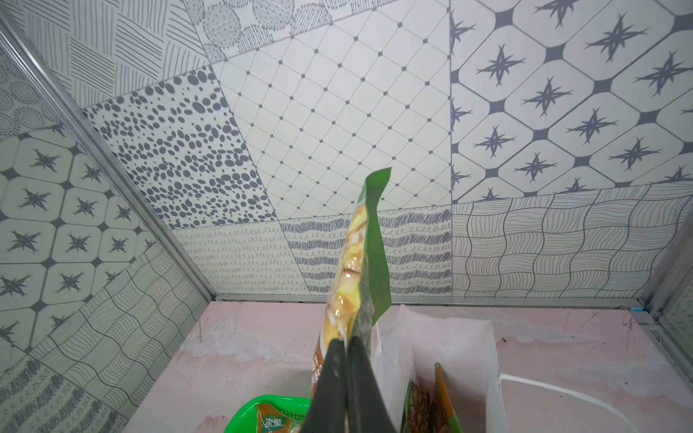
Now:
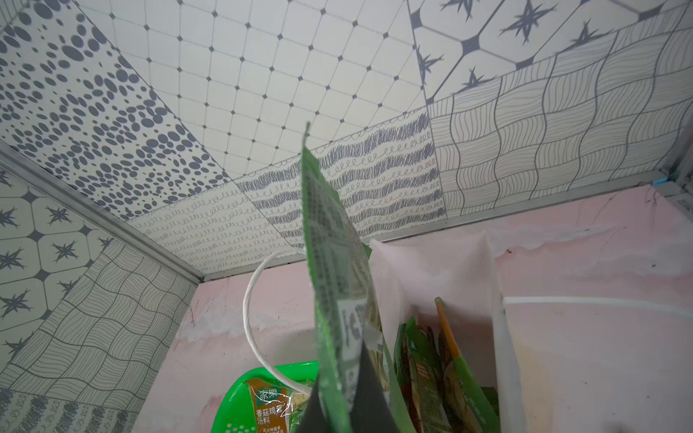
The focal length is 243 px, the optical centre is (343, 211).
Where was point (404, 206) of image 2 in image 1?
[416, 276]
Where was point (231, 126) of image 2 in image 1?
[294, 181]
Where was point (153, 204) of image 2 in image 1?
[202, 222]
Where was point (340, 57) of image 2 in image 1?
[393, 157]
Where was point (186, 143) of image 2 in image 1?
[253, 184]
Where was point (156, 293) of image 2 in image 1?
[173, 301]
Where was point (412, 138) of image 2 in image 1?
[435, 224]
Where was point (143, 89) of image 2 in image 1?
[238, 141]
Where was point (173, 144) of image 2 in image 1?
[242, 182]
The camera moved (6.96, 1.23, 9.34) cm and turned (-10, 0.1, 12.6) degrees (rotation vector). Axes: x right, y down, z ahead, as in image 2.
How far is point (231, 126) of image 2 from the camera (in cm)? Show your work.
In image 1: (294, 181)
Lens distortion: small
Without the rotation = (294, 181) rotated by (10, -0.1, -12.6) degrees = (282, 149)
Shift in x = 282 - 231 = 51 px
Pixels from centre = 282 - 343 = -61 px
Depth = (focal length · move right - pixels from centre · move ahead) / shift = (243 · 6.96 - (-61) · 9.34) / 51 = (1691.28 - (-569.74)) / 51 = 2261.02 / 51 = 44.3 cm
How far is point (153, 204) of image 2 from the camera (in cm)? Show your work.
In image 1: (202, 222)
Lens distortion: small
Without the rotation = (202, 222) rotated by (10, -0.1, -12.6) degrees = (203, 210)
Shift in x = 203 - 153 = 50 px
Pixels from centre = 203 - 343 = -140 px
Depth = (focal length · move right - pixels from centre · move ahead) / shift = (243 · 6.96 - (-140) · 9.34) / 50 = (1691.28 - (-1307.6)) / 50 = 2998.88 / 50 = 60.0 cm
